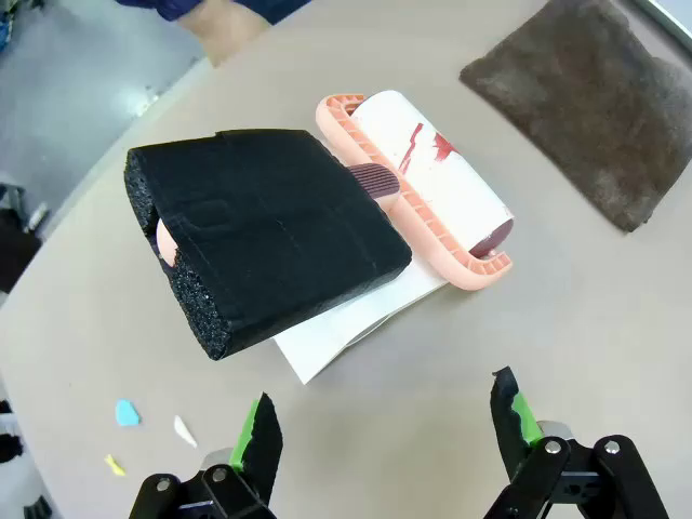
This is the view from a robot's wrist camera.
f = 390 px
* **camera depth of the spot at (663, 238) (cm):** 21.1
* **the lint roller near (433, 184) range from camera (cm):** 19.1
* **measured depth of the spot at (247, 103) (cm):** 29.1
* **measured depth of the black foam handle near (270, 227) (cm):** 12.5
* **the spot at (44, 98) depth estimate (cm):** 146.1
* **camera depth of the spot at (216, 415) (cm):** 25.3
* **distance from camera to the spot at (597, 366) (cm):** 21.0
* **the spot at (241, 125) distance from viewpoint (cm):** 28.7
